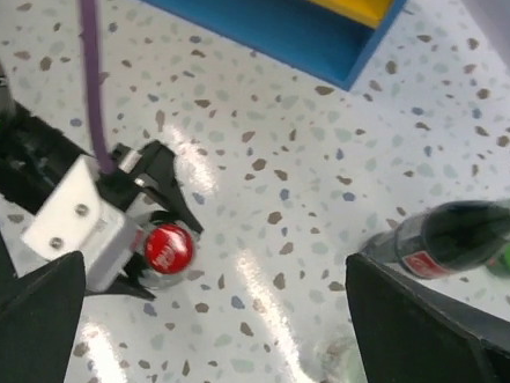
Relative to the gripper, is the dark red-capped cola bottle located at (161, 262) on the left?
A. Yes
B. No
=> A
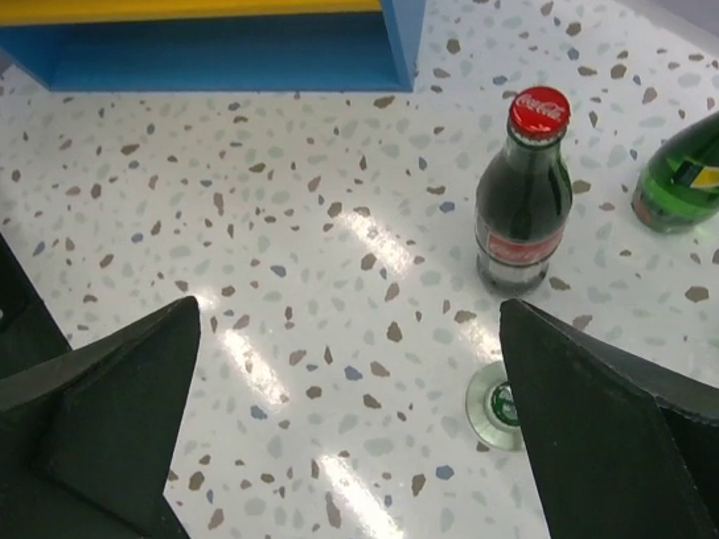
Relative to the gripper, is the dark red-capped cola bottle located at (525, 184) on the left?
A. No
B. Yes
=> A
